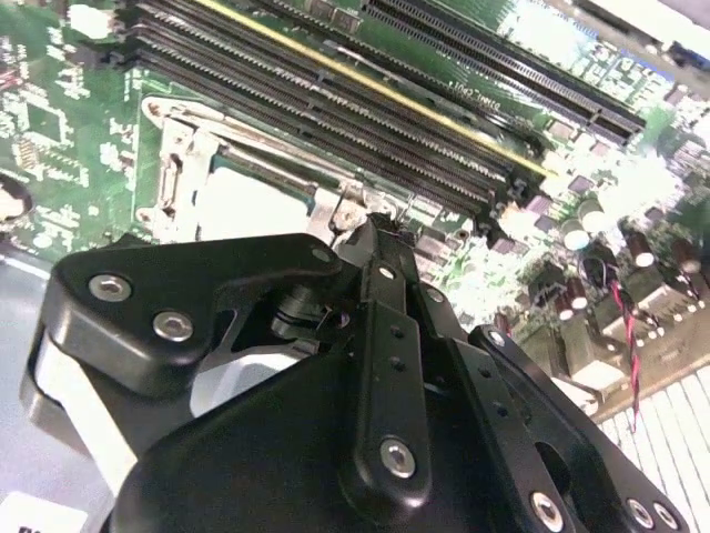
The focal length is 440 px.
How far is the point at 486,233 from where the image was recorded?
0.511ft

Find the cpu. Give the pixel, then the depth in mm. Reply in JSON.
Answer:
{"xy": [250, 205], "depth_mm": 175}

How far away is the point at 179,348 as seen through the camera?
0.07 meters

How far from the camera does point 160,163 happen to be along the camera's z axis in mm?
178

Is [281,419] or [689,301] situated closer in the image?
[281,419]

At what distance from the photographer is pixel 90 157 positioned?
0.18m

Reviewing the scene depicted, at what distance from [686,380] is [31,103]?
0.27 m

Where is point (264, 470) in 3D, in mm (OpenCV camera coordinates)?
(-12, 28, 60)

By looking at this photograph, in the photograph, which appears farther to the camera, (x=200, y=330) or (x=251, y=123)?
(x=251, y=123)

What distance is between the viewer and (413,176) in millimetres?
158

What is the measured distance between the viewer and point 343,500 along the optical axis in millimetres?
61

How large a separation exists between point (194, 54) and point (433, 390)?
12.9 cm

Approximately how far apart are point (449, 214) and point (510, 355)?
7.2cm

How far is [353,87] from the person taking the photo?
5.60 inches

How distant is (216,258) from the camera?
0.293 feet

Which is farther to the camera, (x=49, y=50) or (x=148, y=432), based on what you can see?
(x=49, y=50)

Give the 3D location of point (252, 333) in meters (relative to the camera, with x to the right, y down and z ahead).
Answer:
(-0.024, 0.016, 0.103)

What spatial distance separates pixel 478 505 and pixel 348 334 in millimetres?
42
